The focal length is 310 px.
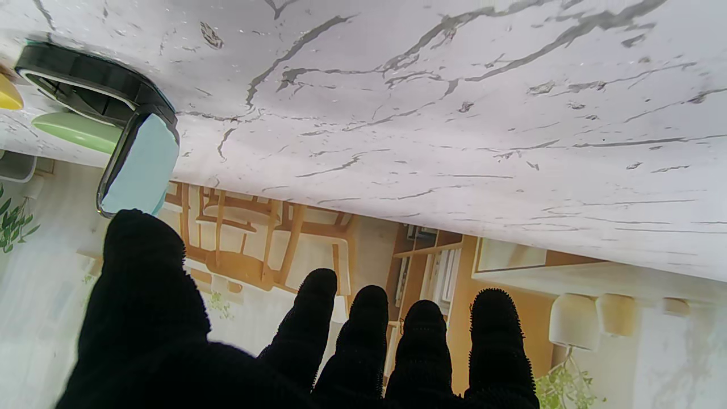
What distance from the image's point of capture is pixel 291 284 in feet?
2.016

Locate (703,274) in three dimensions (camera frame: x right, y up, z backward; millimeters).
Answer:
(416, -70, -357)

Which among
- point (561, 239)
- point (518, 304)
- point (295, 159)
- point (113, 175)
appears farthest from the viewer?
point (518, 304)

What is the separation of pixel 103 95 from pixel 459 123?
206 millimetres

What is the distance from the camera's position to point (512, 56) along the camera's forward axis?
103 mm

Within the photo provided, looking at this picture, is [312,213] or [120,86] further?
[312,213]

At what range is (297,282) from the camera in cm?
60.8

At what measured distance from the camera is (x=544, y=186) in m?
0.208

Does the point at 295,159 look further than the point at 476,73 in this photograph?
Yes

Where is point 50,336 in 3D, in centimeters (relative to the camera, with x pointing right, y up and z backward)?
(-73.3, -29.7, -74.0)

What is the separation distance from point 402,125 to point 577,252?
1.168ft

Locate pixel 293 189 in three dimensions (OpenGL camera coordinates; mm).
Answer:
(-78, 34, -419)

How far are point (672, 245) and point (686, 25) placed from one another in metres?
0.290

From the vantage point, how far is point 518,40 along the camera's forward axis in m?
0.096

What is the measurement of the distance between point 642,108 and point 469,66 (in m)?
0.066

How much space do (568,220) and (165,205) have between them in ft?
2.515

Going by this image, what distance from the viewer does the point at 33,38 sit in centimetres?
16.0

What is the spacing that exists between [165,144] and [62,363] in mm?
858

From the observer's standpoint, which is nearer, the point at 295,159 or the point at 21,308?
the point at 295,159

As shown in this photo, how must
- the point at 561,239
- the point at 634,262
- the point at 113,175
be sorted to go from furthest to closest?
1. the point at 634,262
2. the point at 561,239
3. the point at 113,175

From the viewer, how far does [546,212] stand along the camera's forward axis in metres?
0.264

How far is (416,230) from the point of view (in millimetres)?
525

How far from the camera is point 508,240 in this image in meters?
0.416
